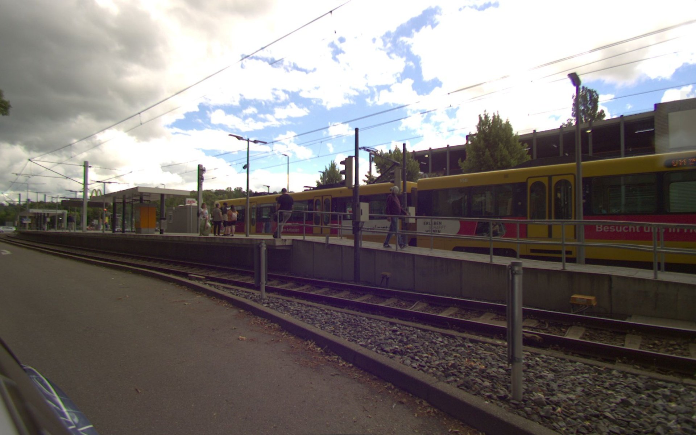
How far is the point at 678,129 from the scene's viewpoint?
29063mm

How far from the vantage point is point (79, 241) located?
2945cm

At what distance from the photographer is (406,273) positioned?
895 cm

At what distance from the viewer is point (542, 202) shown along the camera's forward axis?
46.7 ft

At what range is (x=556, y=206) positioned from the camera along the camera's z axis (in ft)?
38.4

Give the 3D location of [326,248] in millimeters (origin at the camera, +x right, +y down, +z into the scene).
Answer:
(-474, 928, 10721)

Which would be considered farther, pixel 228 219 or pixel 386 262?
pixel 228 219

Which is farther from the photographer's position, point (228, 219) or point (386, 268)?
point (228, 219)

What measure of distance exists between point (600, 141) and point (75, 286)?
46.9 m

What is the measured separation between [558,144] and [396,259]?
128 feet

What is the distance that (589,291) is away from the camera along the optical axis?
6.36 m

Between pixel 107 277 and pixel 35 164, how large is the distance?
30752 millimetres

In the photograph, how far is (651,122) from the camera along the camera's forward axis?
3256 cm

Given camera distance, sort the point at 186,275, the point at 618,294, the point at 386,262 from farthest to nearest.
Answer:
the point at 186,275
the point at 386,262
the point at 618,294

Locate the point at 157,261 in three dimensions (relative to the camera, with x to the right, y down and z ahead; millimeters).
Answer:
(-7943, 1871, 15503)

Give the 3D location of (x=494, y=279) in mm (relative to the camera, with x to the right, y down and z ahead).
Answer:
(3166, 1271, 7512)

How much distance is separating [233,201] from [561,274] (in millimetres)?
23137

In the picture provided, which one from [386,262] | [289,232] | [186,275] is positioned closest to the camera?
[386,262]

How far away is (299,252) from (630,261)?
9767mm

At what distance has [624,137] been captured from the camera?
104 feet

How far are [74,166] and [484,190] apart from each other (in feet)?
121

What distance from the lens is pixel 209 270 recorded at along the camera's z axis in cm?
1261

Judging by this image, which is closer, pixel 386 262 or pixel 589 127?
pixel 386 262
